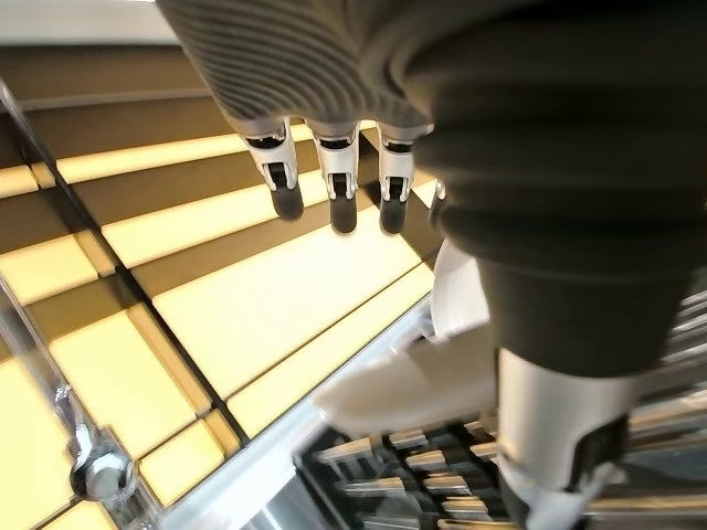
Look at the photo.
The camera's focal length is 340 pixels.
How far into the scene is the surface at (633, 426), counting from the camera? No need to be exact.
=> 17 cm.
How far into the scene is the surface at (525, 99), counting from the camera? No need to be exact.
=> 4 cm.
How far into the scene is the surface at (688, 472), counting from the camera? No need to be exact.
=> 15 cm.
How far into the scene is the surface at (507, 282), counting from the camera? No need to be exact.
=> 6 cm.
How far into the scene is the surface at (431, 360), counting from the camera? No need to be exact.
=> 14 cm.
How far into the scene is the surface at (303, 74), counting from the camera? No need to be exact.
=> 6 cm.
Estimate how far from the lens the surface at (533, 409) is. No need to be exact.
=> 8 cm.
